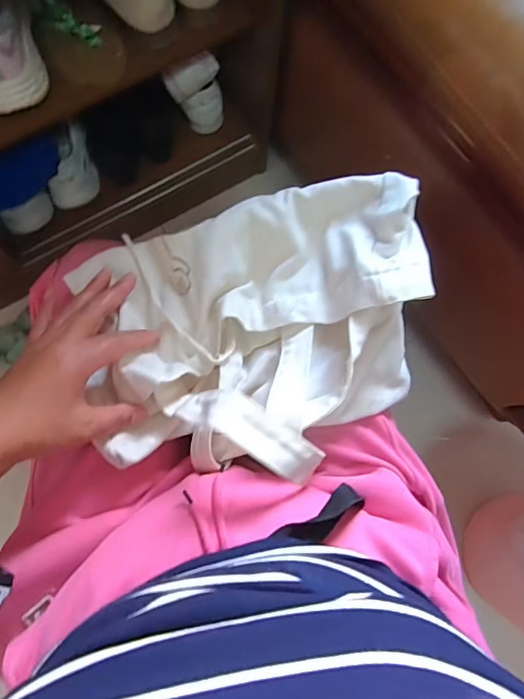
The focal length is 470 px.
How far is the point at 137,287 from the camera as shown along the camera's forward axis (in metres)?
0.426

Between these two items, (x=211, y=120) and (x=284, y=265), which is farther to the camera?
(x=211, y=120)

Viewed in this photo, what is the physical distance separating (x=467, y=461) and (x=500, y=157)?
0.565 meters

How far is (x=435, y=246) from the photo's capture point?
0.721 meters

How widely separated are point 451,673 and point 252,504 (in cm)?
17.0

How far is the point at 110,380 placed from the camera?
402 millimetres

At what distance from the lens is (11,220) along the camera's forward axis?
0.763 metres

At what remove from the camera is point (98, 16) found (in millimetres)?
597

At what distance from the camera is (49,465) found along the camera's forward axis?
1.337ft

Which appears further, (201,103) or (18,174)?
(201,103)

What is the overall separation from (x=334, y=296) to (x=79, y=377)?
21.9 centimetres

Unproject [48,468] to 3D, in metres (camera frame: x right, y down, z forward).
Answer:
(-0.189, 0.105, 0.406)

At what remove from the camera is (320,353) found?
40.7cm

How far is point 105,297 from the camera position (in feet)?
1.271

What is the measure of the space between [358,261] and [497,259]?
1.154 feet

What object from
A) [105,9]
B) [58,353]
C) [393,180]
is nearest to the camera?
[58,353]

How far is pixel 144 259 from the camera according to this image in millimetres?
435

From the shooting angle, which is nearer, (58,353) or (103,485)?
(58,353)

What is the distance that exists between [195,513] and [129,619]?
98 millimetres

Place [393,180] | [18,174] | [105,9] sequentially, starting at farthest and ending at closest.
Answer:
[18,174] → [105,9] → [393,180]

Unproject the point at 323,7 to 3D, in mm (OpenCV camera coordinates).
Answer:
(76, -429, 574)

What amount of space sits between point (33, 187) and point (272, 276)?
1.683ft

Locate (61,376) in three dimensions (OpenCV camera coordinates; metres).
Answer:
(-0.146, 0.019, 0.334)
